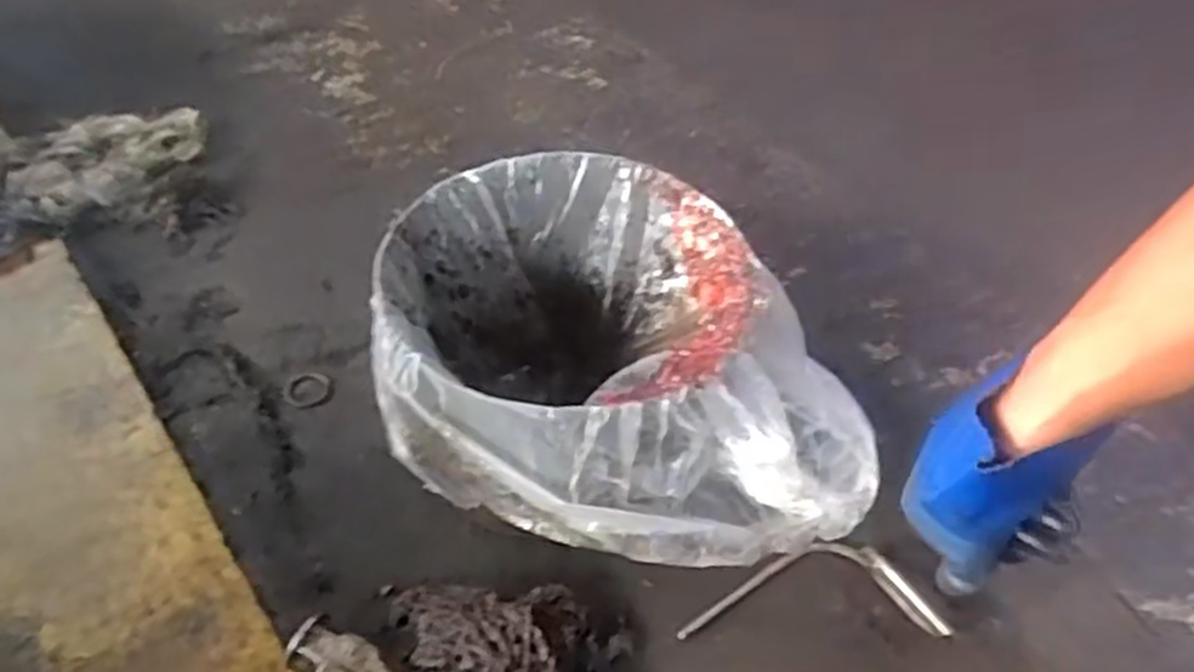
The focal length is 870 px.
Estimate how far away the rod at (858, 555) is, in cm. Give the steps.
Edge pixels: (677, 632), (953, 630)
Real size ≈ 22.2 cm
Size in the image = √((953 − 677)² + (632 − 630)²) = 276 px
Distance from the camera = focal length × real size ÷ size in the image = 870 × 22.2 ÷ 276 = 70.0 cm
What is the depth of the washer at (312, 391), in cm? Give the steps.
Edge pixels: (282, 390), (333, 390)
Real size ≈ 4.8 cm
Size in the image = 333 − 282 = 51 px
Distance from the camera = focal length × real size ÷ size in the image = 870 × 4.8 ÷ 51 = 81.9 cm
